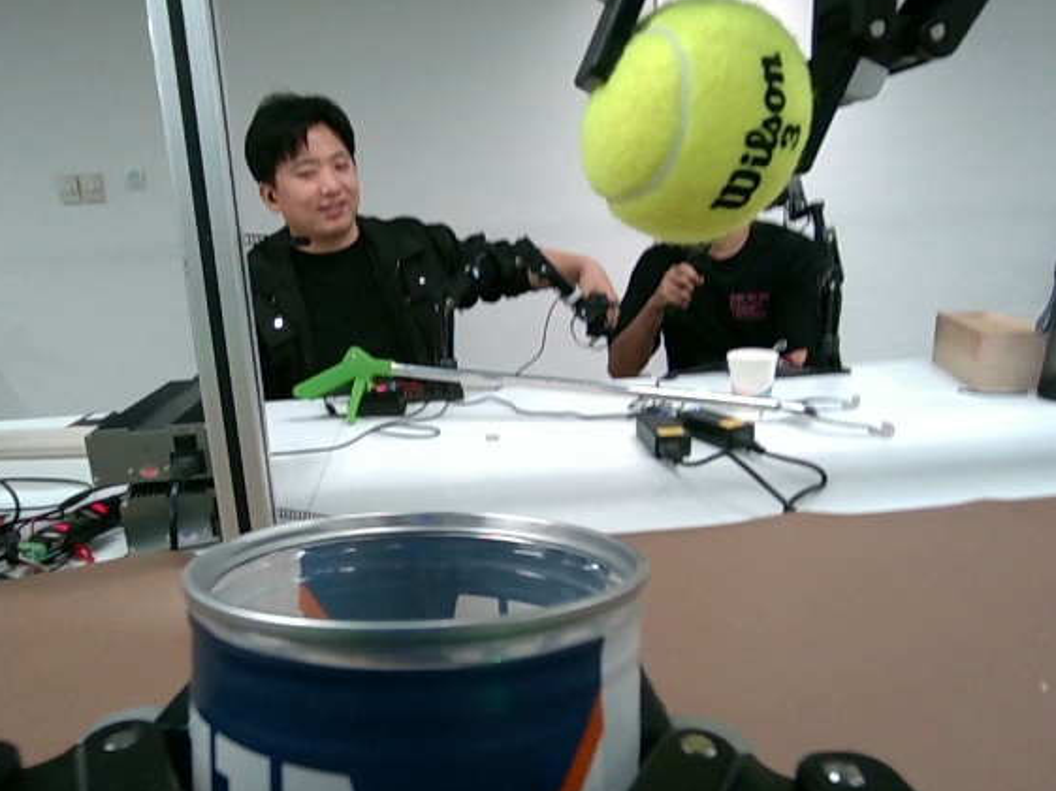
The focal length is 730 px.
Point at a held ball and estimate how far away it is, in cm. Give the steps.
Location: (697, 113)
Edge pixels: (617, 62), (788, 182)
Span in pixels = √((788 − 617)² + (182 − 62)²) = 209 px
Real span ≈ 8.4 cm
Depth = focal length × real span / span in pixels = 730 × 8.4 / 209 = 29.3 cm
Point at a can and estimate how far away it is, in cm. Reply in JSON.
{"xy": [416, 692], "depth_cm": 8.7}
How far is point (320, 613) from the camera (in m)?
0.145
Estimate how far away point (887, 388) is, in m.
1.163
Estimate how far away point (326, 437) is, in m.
1.062
